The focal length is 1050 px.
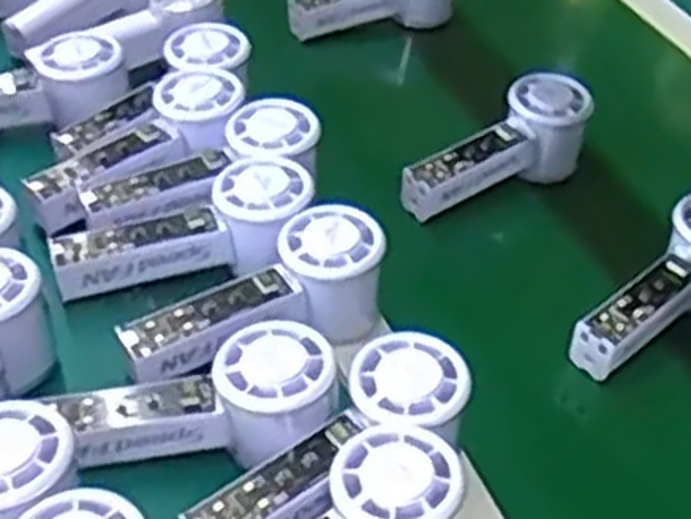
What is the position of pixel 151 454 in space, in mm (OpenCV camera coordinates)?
(-93, 94, 509)

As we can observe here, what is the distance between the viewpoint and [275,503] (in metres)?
0.471

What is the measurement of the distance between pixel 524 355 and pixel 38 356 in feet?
1.304

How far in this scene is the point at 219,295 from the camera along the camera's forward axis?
564 millimetres

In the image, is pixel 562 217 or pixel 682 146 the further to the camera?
pixel 682 146

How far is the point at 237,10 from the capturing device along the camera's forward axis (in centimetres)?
105.1

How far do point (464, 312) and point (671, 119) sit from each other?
0.626 m

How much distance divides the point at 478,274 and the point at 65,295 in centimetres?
32.8

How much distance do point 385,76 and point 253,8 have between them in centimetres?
17.3

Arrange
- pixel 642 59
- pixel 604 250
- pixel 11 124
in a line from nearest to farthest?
pixel 11 124
pixel 604 250
pixel 642 59

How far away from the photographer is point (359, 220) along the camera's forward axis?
0.589 m

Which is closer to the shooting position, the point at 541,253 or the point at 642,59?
the point at 541,253

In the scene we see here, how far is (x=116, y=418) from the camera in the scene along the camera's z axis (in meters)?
0.504

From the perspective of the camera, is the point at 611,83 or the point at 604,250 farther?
the point at 611,83

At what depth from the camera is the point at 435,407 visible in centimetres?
48.8

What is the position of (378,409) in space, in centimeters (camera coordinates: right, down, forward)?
(1.6, 7.0, 49.2)

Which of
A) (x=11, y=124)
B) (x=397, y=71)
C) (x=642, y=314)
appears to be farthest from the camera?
(x=397, y=71)

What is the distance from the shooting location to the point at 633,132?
1.323m

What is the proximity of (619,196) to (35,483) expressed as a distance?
48.6cm

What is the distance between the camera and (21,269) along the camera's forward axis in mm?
526

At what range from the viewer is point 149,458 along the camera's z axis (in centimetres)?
51.2

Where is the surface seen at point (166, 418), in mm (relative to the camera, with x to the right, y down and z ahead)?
(-84, 75, 499)

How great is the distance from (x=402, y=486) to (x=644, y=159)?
97.1 cm
